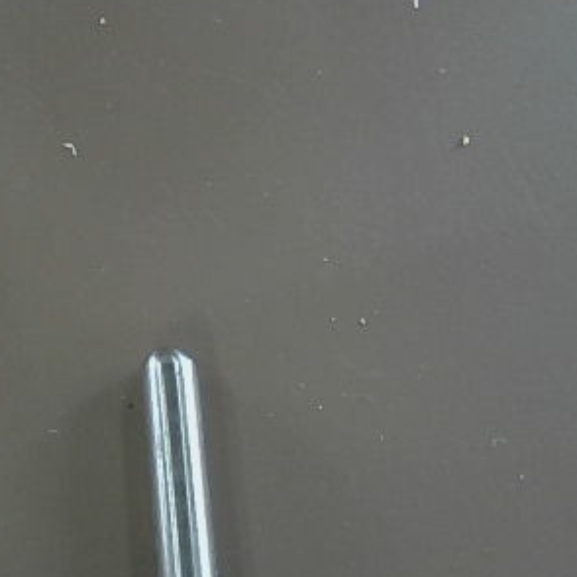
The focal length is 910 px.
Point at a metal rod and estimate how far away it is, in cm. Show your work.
Position in the image: (173, 403)
Edge pixels: (157, 541), (212, 536)
Span in pixels = sqrt((212 - 157)**2 + (541 - 536)**2) = 55 px
Actual span ~ 2.2 cm
Distance = focal length * actual span / span in pixels = 910 * 2.2 / 55 = 36.4 cm
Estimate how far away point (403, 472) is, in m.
0.379
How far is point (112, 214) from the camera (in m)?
0.400
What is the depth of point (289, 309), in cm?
39.3
